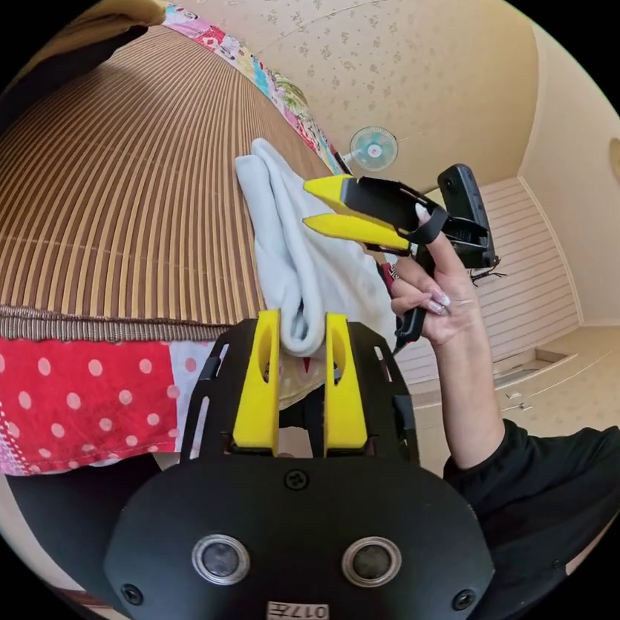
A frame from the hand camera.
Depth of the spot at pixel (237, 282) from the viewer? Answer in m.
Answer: 0.19
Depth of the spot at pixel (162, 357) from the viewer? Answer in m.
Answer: 0.11
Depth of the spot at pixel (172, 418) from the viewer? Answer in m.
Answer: 0.11
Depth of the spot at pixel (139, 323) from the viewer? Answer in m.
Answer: 0.10
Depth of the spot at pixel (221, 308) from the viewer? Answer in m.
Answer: 0.16
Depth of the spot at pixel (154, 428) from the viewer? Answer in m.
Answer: 0.10
